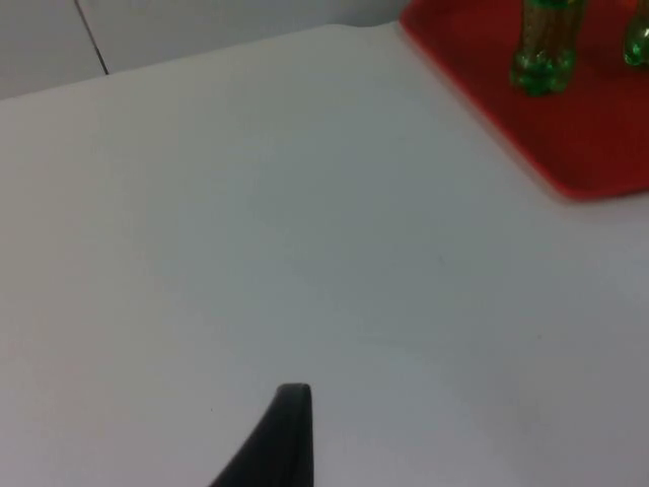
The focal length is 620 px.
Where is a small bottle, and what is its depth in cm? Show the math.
Location: (544, 56)
Edge pixels: (519, 41), (574, 50)
Apparent size = sqrt((574 - 519)**2 + (50 - 41)**2) = 56 px
Real size ~ 5.2 cm
Depth = focal length * real size / apparent size = 620 * 5.2 / 56 = 57.6 cm
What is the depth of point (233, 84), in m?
0.691
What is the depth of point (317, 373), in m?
0.448
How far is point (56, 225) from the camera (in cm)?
57.1
